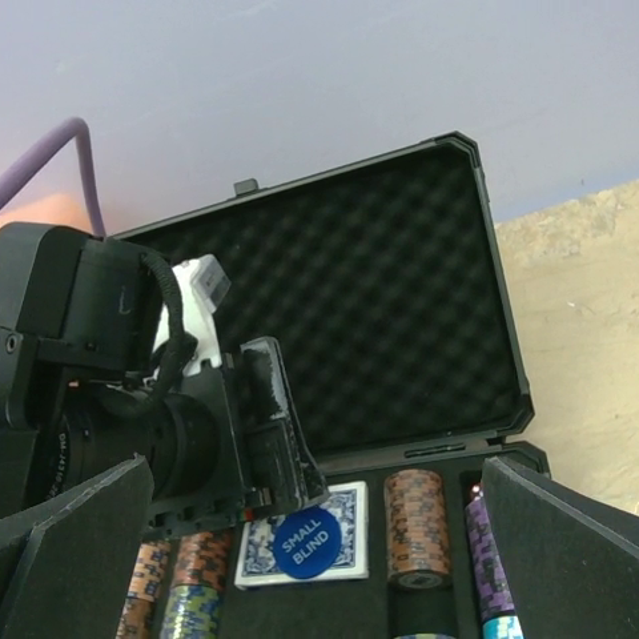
end effector to the lid located at (356,253) axial	0.273 meters
lateral gap to the lid located at (356,253)	Right 0.029 meters
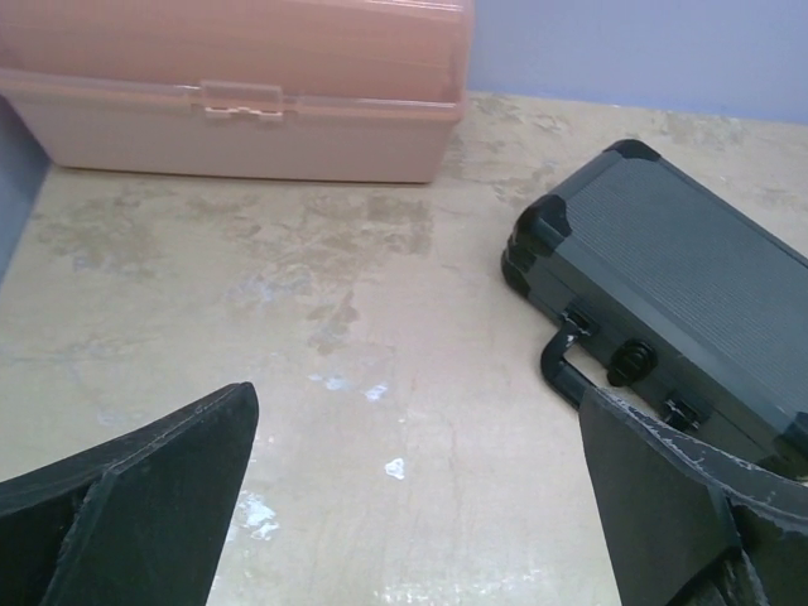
end effector to the small black latch located at (633,362) axial	0.208 meters
lateral gap to the lid located at (357,49)	Left 0.070 meters
